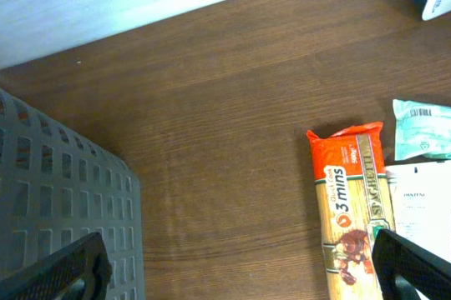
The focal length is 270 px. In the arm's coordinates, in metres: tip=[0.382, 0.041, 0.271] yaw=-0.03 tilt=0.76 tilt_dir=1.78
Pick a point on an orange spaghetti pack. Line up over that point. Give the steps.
Orange spaghetti pack: at (351, 209)
Going straight down, the gripper lands at: (286, 233)
Offset right in the image: about 0.078 m
Offset up in the image: about 0.028 m
Image right, in the arm's axes = (cos(yaw), sin(yaw)) = (cos(-0.03), sin(-0.03)) = (1.000, -0.030)
Image up, in the arm's axes = (-sin(yaw), cos(yaw)) = (0.030, 1.000)
Move = offset right * image right + offset up * image up = 0.078 * (1.000, -0.030) + 0.028 * (0.030, 1.000) = (0.079, 0.026) m
Goal = tip + move = (0.382, 0.041) + (0.079, 0.026) = (0.461, 0.067) m
Distance to move = sqrt(0.079^2 + 0.026^2) = 0.083 m
Already lined up (within 0.02 m)? 0.083 >= 0.02, so no
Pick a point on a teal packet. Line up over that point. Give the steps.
Teal packet: at (449, 132)
Going straight down, the gripper lands at: (286, 233)
Offset right in the image: about 0.199 m
Offset up in the image: about 0.118 m
Image right, in the arm's axes = (cos(yaw), sin(yaw)) = (cos(-0.03), sin(-0.03)) = (1.000, -0.030)
Image up, in the arm's axes = (-sin(yaw), cos(yaw)) = (0.030, 1.000)
Move = offset right * image right + offset up * image up = 0.199 * (1.000, -0.030) + 0.118 * (0.030, 1.000) = (0.203, 0.112) m
Goal = tip + move = (0.382, 0.041) + (0.203, 0.112) = (0.585, 0.153) m
Distance to move = sqrt(0.203^2 + 0.112^2) = 0.232 m
Already lined up (within 0.02 m)? 0.232 >= 0.02, so no
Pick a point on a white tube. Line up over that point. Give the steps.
White tube: at (424, 209)
Going straight down, the gripper lands at: (286, 233)
Offset right in the image: about 0.153 m
Offset up in the image: about 0.028 m
Image right, in the arm's axes = (cos(yaw), sin(yaw)) = (cos(-0.03), sin(-0.03)) = (1.000, -0.030)
Image up, in the arm's axes = (-sin(yaw), cos(yaw)) = (0.030, 1.000)
Move = offset right * image right + offset up * image up = 0.153 * (1.000, -0.030) + 0.028 * (0.030, 1.000) = (0.154, 0.023) m
Goal = tip + move = (0.382, 0.041) + (0.154, 0.023) = (0.536, 0.064) m
Distance to move = sqrt(0.154^2 + 0.023^2) = 0.156 m
Already lined up (within 0.02 m)? 0.156 >= 0.02, so no
